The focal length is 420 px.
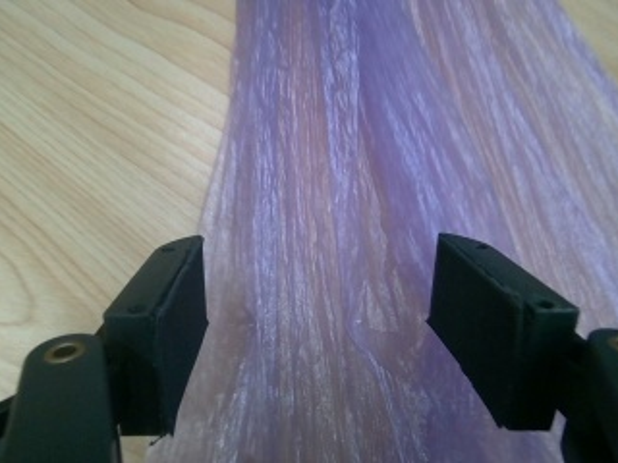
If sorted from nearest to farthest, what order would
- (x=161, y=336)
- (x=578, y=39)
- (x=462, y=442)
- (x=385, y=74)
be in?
(x=161, y=336)
(x=462, y=442)
(x=385, y=74)
(x=578, y=39)

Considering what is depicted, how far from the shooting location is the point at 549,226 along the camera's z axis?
0.15 meters

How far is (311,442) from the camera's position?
10.9 cm

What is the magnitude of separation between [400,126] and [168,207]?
8.9 centimetres

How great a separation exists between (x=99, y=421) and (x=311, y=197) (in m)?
0.10

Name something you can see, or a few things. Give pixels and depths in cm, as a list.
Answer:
- bag (375, 193): 14.4 cm

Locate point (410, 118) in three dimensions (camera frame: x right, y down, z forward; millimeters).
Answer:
(38, -43, 162)

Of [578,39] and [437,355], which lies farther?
[578,39]

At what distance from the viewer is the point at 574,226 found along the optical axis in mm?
156

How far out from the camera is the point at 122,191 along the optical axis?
0.12 meters

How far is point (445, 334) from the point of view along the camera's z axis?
95mm

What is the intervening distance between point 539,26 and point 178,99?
17.3 cm

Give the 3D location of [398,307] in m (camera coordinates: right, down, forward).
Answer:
(0.027, 0.023, 0.129)

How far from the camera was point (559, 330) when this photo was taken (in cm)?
6.9

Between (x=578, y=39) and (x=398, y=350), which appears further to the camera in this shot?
(x=578, y=39)

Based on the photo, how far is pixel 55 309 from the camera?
10.8 centimetres

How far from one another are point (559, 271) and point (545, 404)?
0.09 m

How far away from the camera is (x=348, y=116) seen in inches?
6.12
